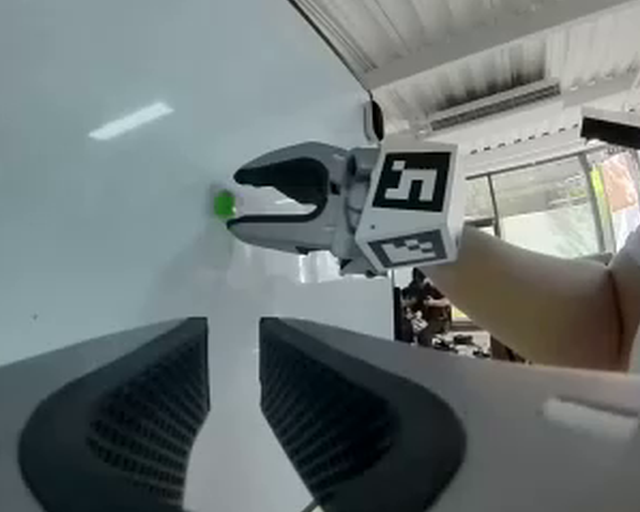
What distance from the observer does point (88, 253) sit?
18.4 cm

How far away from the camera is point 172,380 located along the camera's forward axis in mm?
86

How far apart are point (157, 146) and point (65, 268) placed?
126 mm

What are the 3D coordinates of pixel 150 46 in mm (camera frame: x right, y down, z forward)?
(-147, -185, 219)

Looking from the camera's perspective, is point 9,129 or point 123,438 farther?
point 9,129

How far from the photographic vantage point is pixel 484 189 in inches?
177.22

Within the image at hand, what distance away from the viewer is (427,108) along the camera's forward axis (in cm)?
325.1

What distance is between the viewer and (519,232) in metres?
4.511

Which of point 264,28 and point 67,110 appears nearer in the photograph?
point 67,110

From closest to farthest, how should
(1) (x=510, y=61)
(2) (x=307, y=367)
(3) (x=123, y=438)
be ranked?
1. (3) (x=123, y=438)
2. (2) (x=307, y=367)
3. (1) (x=510, y=61)

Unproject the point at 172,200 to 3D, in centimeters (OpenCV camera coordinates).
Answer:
(-12.4, -4.4, 25.2)

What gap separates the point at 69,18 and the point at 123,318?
9.28 inches

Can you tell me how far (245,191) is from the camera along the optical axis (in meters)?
0.338

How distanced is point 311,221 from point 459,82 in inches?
127.05

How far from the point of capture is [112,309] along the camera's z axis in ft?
0.664

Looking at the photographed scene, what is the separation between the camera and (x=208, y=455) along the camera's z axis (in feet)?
0.935

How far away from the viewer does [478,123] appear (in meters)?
3.242

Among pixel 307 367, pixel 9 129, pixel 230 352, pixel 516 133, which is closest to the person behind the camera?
pixel 307 367

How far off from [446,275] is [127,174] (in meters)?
0.297

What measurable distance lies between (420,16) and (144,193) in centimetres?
242.2

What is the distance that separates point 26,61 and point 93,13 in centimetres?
7.8

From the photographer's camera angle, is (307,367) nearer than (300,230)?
Yes

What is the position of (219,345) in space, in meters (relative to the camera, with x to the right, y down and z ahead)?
(-0.091, 0.088, 0.304)
